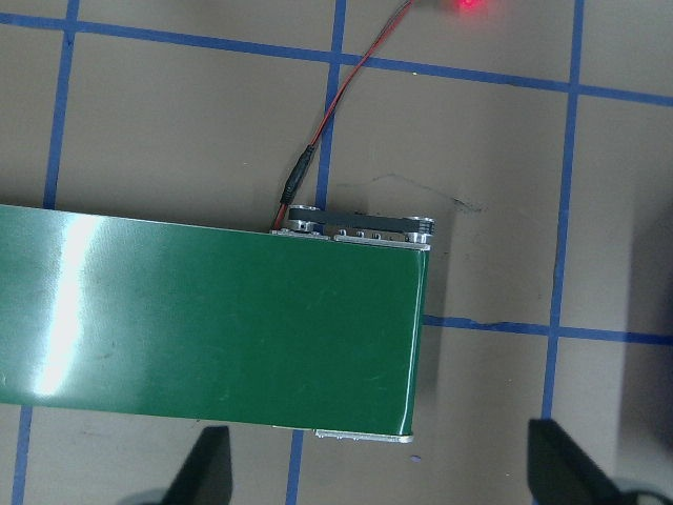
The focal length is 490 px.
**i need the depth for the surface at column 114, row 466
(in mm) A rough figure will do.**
435 mm

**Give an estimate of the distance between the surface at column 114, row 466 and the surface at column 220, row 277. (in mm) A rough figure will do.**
211 mm

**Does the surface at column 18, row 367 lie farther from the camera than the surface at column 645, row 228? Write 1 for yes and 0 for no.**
0

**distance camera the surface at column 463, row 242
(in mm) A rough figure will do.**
465 mm

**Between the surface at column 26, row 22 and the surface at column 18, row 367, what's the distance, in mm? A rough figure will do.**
304 mm

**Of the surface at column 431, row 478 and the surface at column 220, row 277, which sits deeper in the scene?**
the surface at column 431, row 478

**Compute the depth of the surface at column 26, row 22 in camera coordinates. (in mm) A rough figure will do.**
435 mm

